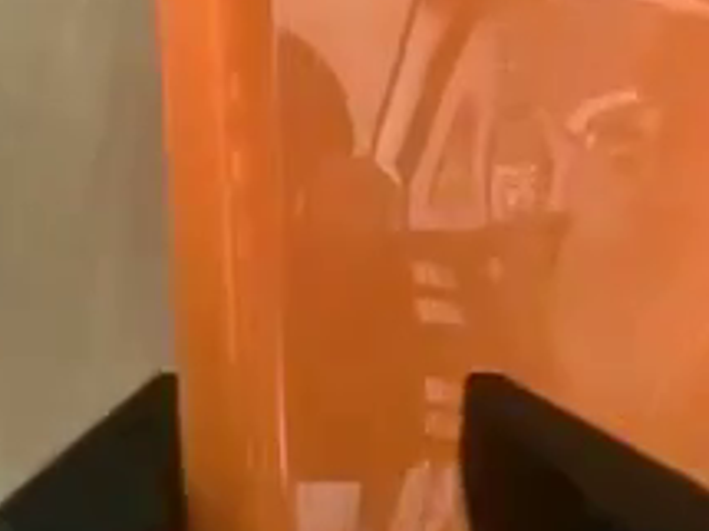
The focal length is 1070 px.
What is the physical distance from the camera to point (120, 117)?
0.414 ft

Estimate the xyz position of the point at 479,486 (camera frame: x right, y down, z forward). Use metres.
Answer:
(0.011, 0.020, 0.098)

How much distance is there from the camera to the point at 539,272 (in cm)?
13.4

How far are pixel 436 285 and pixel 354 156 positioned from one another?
0.019 metres

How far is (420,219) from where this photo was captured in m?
0.130

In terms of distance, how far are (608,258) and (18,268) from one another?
0.236 feet

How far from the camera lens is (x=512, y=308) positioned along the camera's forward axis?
0.134 m

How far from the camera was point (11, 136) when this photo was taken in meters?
0.124

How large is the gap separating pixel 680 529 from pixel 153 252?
0.235 ft

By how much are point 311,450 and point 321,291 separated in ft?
0.063

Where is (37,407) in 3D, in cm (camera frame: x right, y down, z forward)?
(-3.9, 1.7, 12.8)

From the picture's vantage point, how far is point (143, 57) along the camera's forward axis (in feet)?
0.414

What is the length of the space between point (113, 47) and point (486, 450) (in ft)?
0.212

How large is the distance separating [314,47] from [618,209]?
0.139 feet

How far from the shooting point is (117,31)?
0.125 meters

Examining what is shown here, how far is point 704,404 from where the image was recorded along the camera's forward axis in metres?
0.142

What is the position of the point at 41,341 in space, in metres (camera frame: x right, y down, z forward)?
(-0.038, 0.009, 0.127)

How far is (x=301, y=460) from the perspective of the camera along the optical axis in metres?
0.130
